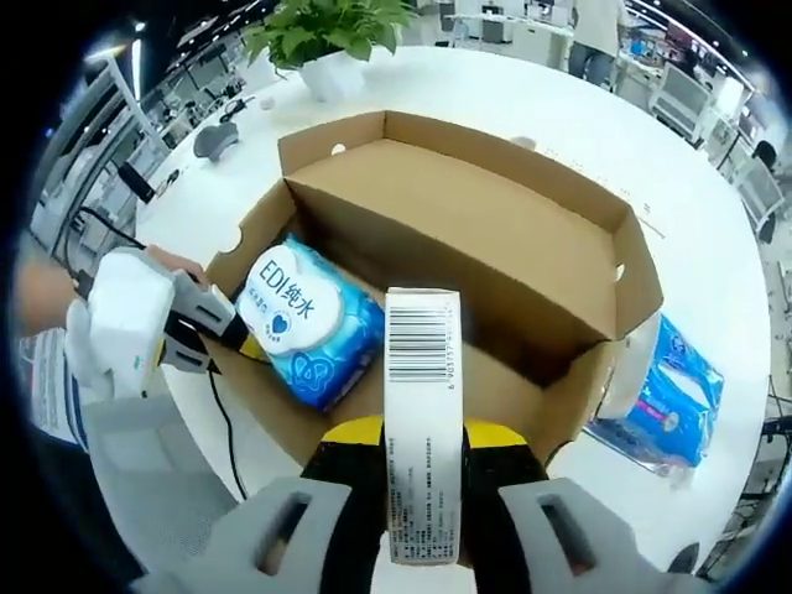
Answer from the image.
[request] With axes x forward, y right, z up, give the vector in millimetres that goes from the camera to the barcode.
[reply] [101, 1, -11]
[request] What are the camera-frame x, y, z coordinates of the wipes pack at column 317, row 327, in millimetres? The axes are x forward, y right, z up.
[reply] [169, -68, -17]
